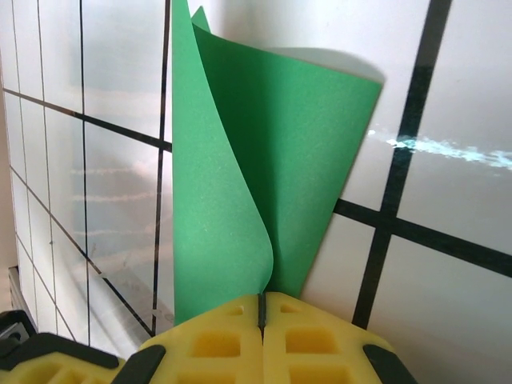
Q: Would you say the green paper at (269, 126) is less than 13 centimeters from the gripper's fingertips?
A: Yes
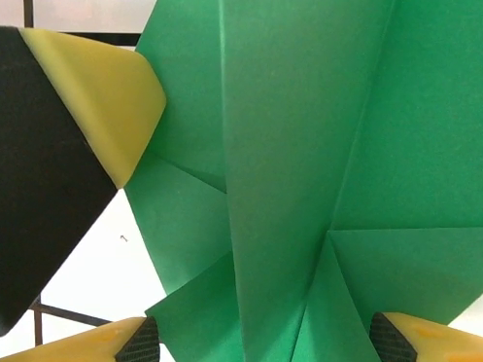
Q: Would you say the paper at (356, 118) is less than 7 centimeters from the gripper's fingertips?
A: Yes
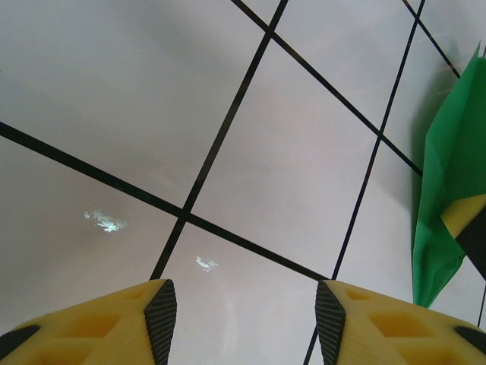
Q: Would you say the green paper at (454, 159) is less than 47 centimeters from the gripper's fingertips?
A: Yes
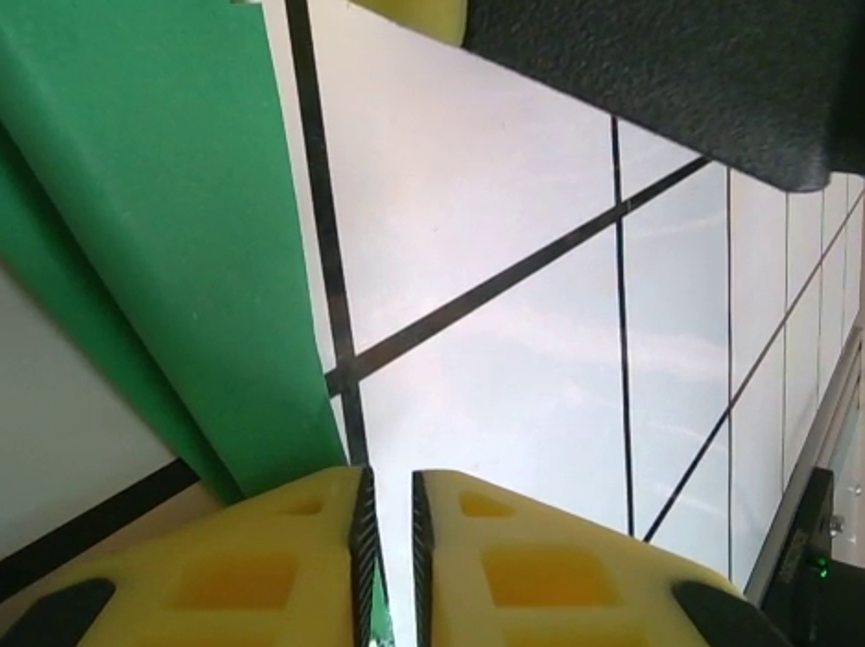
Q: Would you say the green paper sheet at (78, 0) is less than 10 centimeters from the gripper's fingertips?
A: Yes
